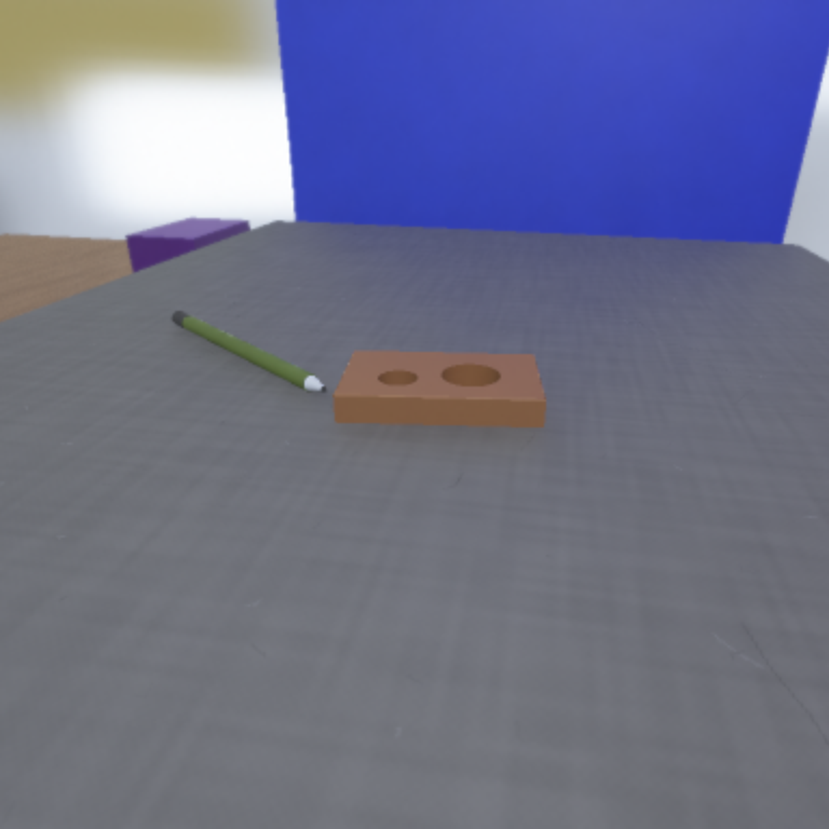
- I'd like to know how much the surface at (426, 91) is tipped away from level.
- 90°
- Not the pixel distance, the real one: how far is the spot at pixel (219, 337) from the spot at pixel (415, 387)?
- 0.126 metres
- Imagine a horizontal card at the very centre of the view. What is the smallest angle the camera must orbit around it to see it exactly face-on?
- 64°
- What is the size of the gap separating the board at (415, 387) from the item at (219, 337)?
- 0.007 metres
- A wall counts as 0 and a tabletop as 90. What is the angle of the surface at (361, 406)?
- 2°
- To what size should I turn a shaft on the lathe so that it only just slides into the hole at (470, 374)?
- 0.025 metres
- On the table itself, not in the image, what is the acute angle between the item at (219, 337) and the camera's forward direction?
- 42°
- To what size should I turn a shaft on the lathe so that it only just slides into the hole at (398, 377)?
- 0.016 metres
